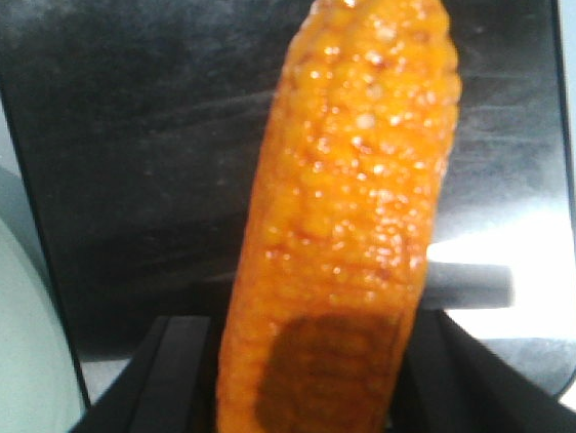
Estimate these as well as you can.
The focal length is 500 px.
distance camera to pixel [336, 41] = 8.4 centimetres
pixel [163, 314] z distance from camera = 13.7 centimetres
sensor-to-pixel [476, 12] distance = 11.9 centimetres
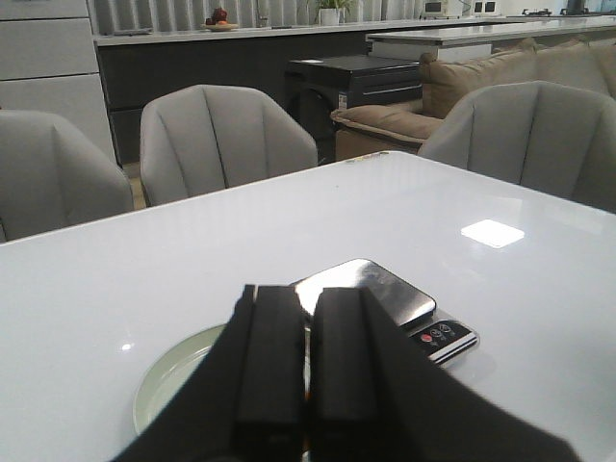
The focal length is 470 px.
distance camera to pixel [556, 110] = 115.2 centimetres
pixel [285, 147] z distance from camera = 130.4 centimetres
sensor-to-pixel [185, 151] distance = 122.7 centimetres
